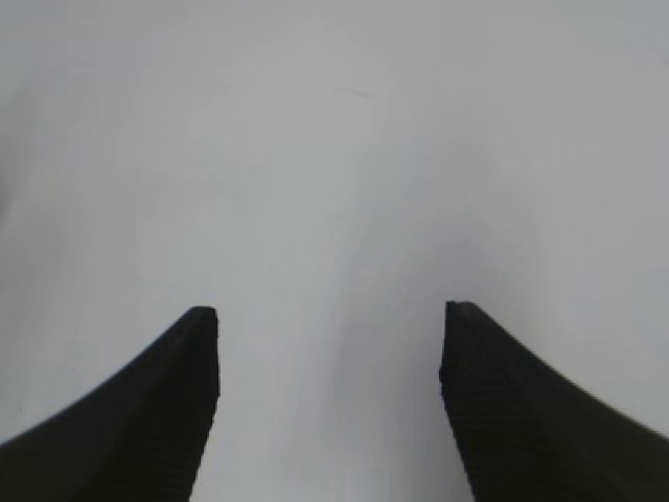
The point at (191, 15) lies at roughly 45.1cm from the camera.
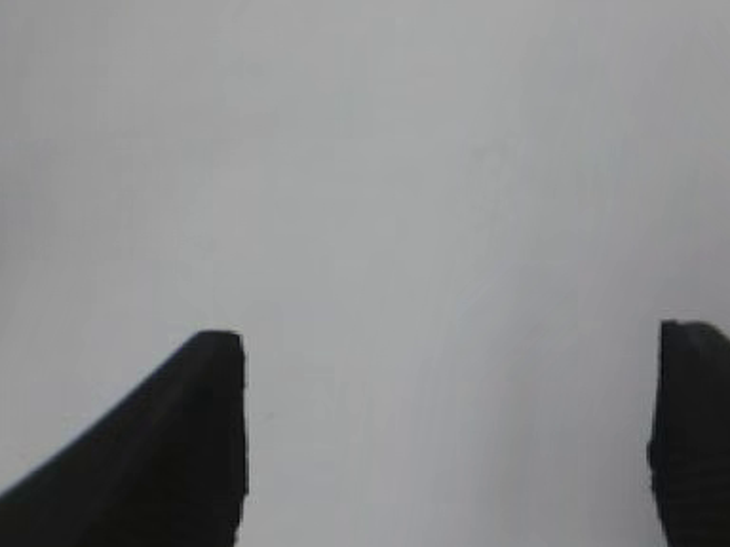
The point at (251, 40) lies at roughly 43.0cm from the camera.
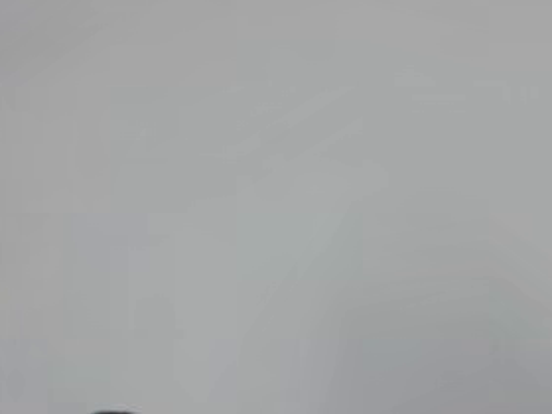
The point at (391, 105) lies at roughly 47.5cm from the camera.
